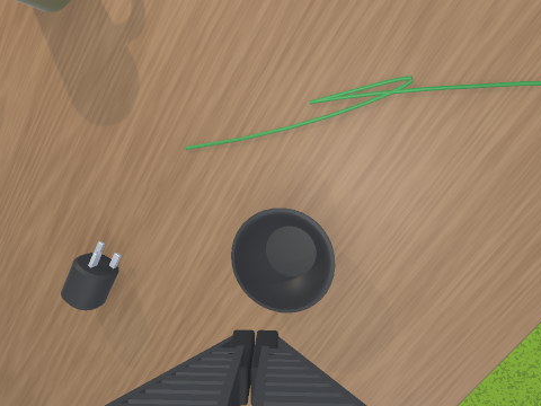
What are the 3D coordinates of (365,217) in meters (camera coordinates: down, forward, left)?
(0.012, 0.329, -0.084)

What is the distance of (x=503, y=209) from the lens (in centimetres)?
29.4

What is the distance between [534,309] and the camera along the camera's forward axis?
298 mm

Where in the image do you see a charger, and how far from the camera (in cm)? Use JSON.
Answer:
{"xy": [90, 279], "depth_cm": 38.1}

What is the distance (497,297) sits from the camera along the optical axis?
0.305 metres

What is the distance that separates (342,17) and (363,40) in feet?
0.086

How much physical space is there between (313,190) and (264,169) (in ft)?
0.164

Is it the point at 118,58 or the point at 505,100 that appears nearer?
the point at 505,100

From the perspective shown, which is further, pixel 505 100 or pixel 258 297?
pixel 258 297

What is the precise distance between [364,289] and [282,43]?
229 mm

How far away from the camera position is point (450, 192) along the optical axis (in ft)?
1.000

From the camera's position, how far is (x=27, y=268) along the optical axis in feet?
1.512

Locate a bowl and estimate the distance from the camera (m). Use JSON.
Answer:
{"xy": [283, 259], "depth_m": 0.354}

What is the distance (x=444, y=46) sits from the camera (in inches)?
11.47

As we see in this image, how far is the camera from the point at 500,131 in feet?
0.943

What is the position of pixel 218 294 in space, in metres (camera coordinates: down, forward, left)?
(0.093, 0.386, 0.053)

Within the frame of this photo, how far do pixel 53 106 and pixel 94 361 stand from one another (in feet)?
0.953

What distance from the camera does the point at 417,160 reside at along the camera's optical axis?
0.309 meters

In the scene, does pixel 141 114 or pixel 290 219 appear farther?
pixel 141 114
